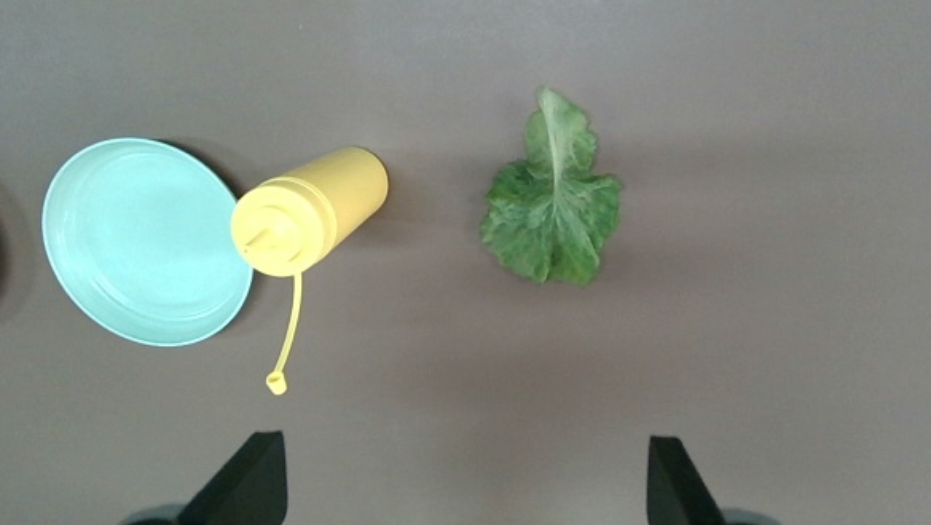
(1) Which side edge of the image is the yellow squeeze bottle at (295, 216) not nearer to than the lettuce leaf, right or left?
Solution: right
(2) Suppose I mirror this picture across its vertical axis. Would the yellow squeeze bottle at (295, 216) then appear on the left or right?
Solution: right
